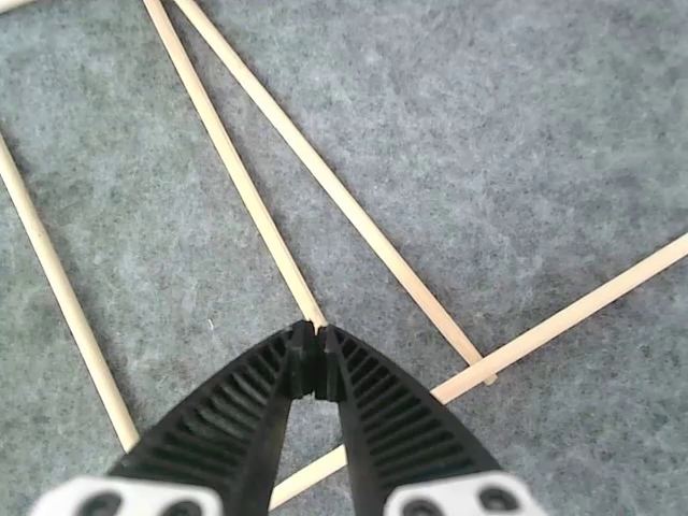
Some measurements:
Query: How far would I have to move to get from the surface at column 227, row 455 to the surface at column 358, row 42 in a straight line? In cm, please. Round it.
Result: 14
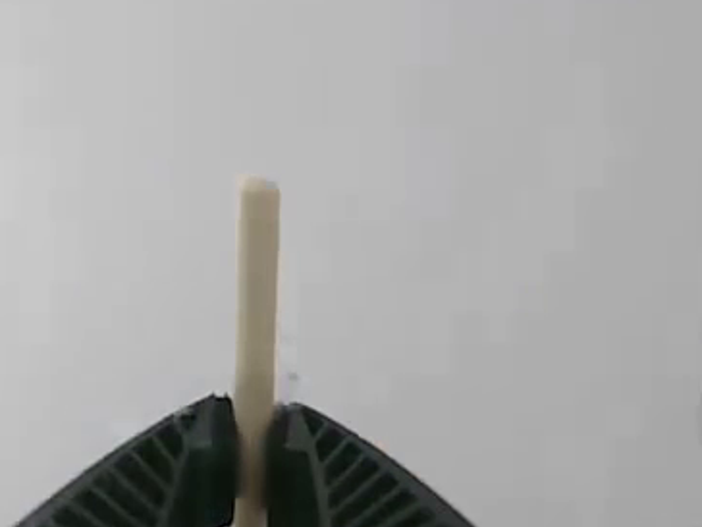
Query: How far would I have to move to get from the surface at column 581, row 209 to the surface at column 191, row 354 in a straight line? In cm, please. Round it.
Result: 20
